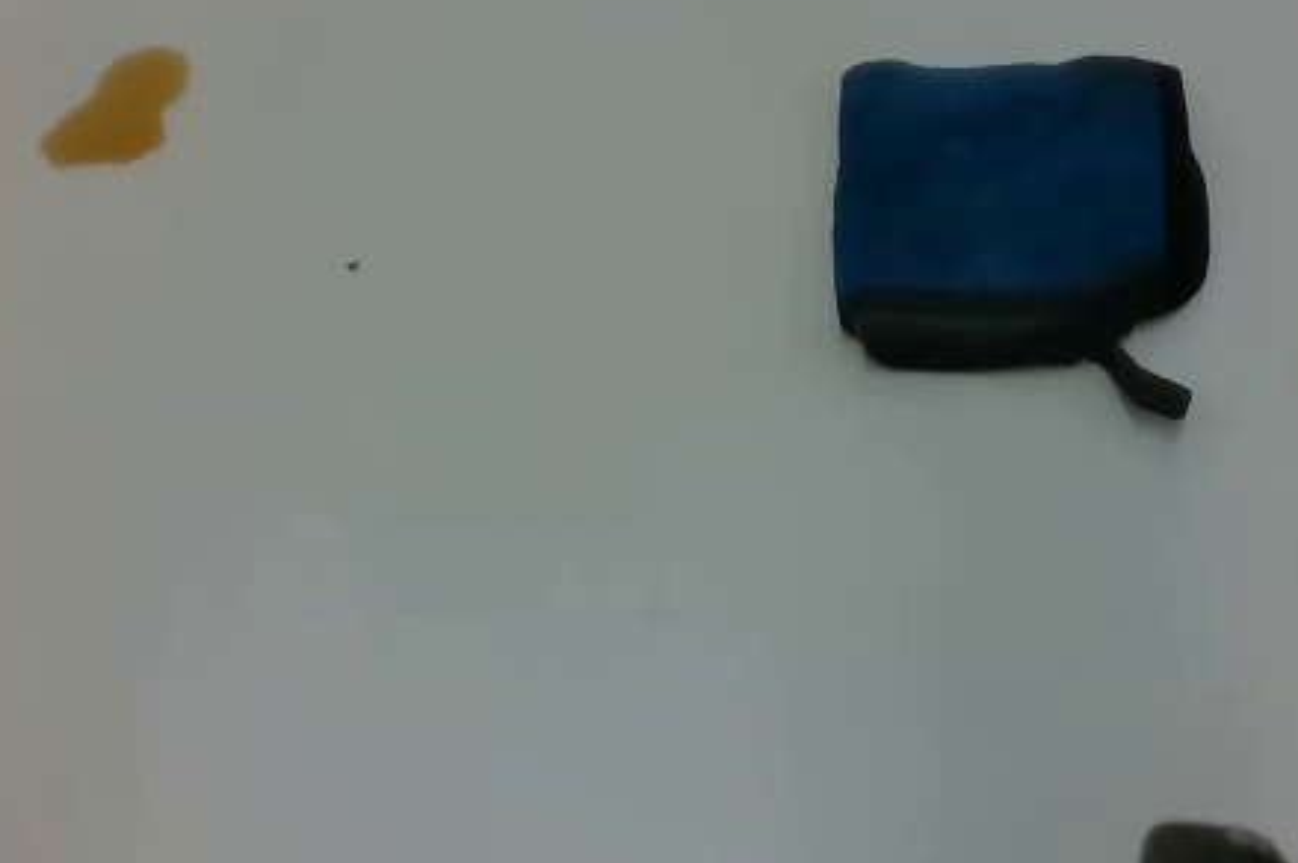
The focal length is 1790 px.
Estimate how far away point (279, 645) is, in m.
0.524
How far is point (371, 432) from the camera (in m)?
0.561
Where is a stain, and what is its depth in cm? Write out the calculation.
Location: (119, 125)
Endpoints: (81, 164), (183, 53)
Size in the image = √((183 - 81)² + (164 - 53)²) = 151 px
Physical size ≈ 5.7 cm
Distance from the camera = focal length × physical size / size in the image = 1790 × 5.7 / 151 = 67.6 cm
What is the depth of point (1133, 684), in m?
0.503
